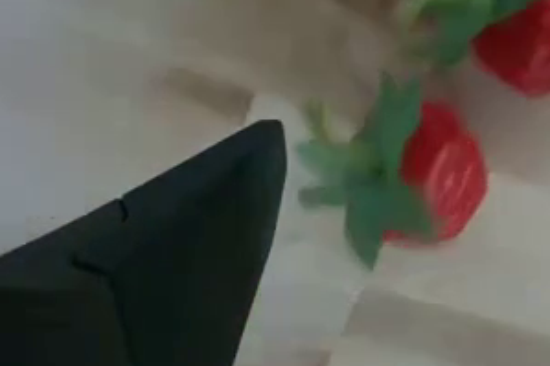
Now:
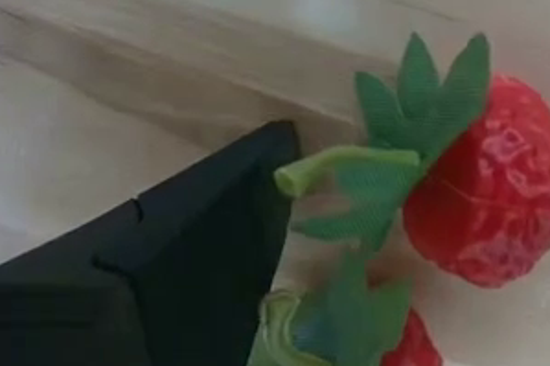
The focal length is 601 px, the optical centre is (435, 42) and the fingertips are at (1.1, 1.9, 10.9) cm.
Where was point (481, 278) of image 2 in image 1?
[528, 92]
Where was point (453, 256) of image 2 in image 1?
[510, 73]
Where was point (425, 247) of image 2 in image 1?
[488, 65]
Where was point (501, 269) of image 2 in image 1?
[545, 86]
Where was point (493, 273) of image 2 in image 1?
[539, 89]
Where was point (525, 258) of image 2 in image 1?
out of view
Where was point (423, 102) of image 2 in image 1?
out of view
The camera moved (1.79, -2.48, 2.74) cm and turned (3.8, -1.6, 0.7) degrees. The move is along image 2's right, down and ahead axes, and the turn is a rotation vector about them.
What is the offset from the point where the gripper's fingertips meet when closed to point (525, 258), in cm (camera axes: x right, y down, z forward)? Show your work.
Match in image 1: out of view, so can't triangulate
Estimated depth ≈ 9.6 cm
Right of the camera = (x - centre x) · depth / focal length = (525 - 435) · 9.6 / 601 = 1.4 cm
Down from the camera = (y - centre y) · depth / focal length = (258 - 42) · 9.6 / 601 = 3.5 cm
Offset = (right, down, depth) - fingertips = (1.4, 3.5, 9.6) - (1.1, 1.9, 10.9) = (0.3, 1.6, -1.3) cm
Between the fingers? maybe
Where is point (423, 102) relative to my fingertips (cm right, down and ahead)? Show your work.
Match in image 1: out of view, so can't triangulate
Estimated depth ≈ 10.1 cm
Right of the camera = (x - centre x) · depth / focal length = (423 - 435) · 10.1 / 601 = -0.2 cm
Down from the camera = (y - centre y) · depth / focal length = (102 - 42) · 10.1 / 601 = 1.0 cm
Offset = (right, down, depth) - fingertips = (-0.2, 1.0, 10.1) - (1.1, 1.9, 10.9) = (-1.3, -0.9, -0.8) cm
Between the fingers? maybe
